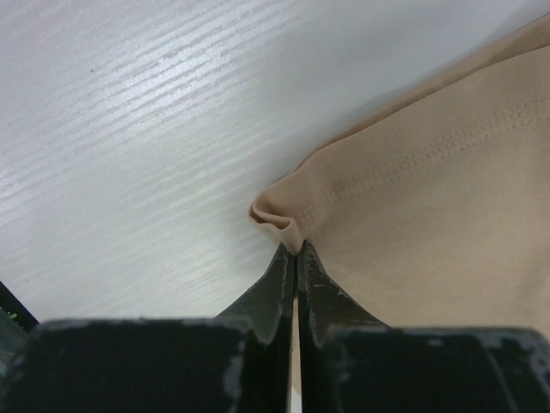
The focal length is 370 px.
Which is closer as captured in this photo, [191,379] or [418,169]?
[191,379]

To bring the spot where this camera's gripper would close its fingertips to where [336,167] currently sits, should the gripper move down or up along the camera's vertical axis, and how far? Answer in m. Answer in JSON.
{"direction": "up", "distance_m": 0.034}

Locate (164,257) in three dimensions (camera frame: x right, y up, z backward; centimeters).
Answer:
(-4.5, -2.1, -15.5)

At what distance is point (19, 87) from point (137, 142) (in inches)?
1.64

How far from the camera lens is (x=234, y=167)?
0.14 meters

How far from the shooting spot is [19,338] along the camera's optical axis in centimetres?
17.5

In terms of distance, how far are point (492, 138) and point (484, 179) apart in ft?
0.05

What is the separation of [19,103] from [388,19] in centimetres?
13.1

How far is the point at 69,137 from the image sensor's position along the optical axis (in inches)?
5.46

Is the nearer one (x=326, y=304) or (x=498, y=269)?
(x=326, y=304)

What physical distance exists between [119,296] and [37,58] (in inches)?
3.71

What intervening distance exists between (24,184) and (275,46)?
0.11 metres

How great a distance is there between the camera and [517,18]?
4.82 inches

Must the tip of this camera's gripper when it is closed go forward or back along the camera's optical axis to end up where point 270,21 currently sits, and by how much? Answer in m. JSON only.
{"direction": "back", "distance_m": 0.024}

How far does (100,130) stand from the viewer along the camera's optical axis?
5.42 inches

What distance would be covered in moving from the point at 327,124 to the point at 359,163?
0.062ft

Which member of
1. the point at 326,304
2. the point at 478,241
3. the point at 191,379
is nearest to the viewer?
the point at 191,379

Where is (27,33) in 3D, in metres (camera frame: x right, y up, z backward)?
(-0.081, 0.056, -0.127)

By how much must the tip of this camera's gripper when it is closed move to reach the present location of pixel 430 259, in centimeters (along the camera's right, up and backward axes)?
(5.6, -0.3, 0.0)

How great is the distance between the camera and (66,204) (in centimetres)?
14.8

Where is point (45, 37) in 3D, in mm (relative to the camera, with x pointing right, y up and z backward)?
(-75, 56, -127)

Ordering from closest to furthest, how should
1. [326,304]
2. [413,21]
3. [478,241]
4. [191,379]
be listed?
[191,379], [326,304], [413,21], [478,241]

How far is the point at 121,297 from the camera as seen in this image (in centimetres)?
16.2

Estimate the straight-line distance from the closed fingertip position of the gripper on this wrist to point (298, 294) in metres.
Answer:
0.05

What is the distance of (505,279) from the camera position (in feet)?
0.50

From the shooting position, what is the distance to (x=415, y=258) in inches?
5.88

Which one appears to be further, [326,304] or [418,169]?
[418,169]
